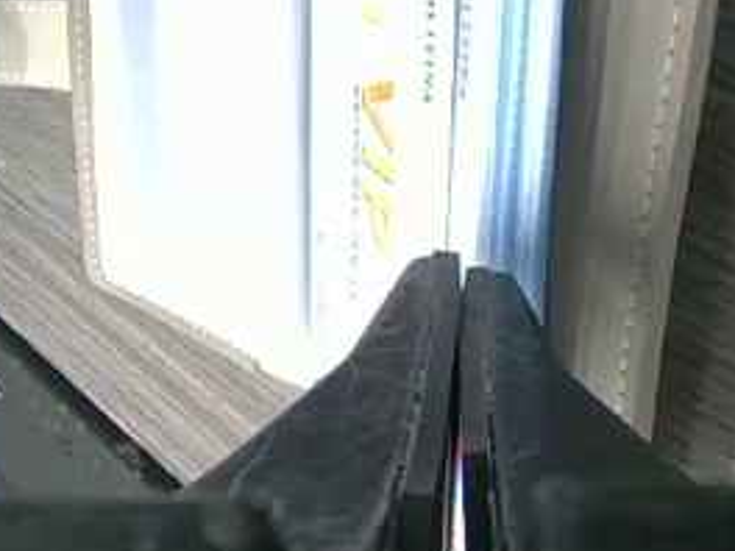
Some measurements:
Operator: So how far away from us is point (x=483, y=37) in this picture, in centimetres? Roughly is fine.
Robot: 14 centimetres
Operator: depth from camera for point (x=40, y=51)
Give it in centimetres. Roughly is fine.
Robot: 27 centimetres
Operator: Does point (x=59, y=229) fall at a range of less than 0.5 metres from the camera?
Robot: Yep
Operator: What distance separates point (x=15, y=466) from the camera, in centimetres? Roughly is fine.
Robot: 36 centimetres
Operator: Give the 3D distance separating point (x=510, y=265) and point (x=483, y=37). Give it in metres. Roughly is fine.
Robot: 0.03 metres
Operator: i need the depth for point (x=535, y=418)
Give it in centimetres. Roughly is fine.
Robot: 9 centimetres
